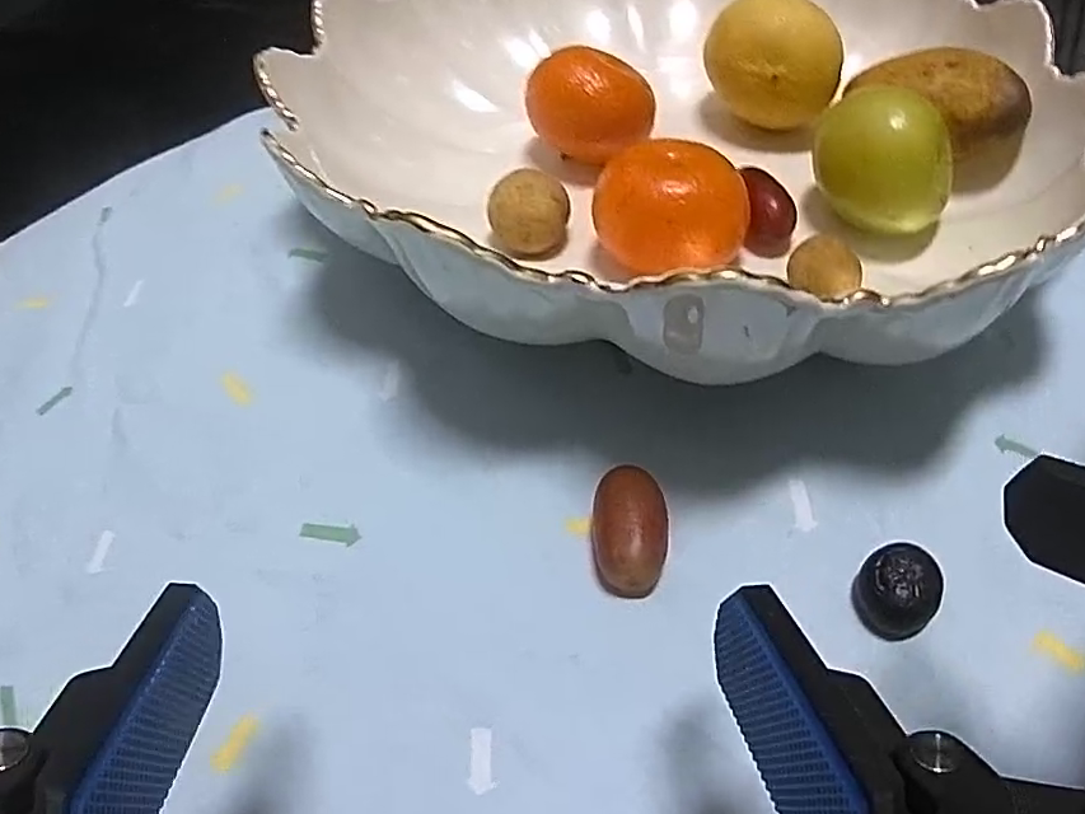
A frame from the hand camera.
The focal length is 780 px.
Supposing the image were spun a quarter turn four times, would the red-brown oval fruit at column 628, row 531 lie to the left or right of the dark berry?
Left.
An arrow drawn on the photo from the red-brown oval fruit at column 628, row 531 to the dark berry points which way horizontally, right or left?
Right.
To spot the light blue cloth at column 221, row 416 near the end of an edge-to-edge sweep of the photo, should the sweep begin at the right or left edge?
Right.
